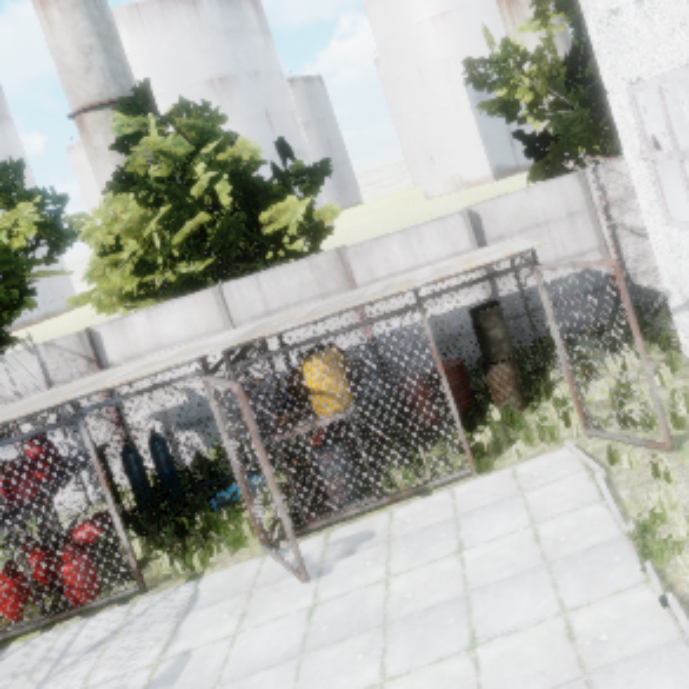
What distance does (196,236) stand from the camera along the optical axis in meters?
18.6

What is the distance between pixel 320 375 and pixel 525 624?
5347 millimetres

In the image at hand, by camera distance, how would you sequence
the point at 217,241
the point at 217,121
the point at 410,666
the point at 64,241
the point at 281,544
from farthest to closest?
the point at 64,241 → the point at 217,121 → the point at 217,241 → the point at 281,544 → the point at 410,666

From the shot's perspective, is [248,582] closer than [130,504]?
Yes

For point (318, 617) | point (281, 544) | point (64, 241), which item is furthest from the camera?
point (64, 241)

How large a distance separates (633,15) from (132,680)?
11107 mm

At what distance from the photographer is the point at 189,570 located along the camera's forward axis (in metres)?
13.4

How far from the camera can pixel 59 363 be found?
60.2 feet

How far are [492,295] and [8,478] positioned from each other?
9703mm

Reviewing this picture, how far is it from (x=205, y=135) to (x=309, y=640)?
1354 cm

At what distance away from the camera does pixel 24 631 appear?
13.5m

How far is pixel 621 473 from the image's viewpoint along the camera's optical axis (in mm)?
10533

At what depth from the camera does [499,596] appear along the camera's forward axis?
29.7 feet

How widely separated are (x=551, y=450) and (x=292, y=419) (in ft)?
14.0

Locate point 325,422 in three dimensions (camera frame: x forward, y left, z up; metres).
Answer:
(12.56, 0.19, -1.12)

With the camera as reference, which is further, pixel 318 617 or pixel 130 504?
pixel 130 504

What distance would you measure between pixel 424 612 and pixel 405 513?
2.73 m

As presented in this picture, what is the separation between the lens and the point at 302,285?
58.0 feet

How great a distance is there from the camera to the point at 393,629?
31.0 ft

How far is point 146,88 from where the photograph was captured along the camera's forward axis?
19851 millimetres

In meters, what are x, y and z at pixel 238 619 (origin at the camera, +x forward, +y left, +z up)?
(11.21, 1.23, -3.47)

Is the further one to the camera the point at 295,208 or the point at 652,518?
the point at 295,208

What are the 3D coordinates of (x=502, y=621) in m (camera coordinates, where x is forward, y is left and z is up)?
(8.60, -1.77, -2.91)
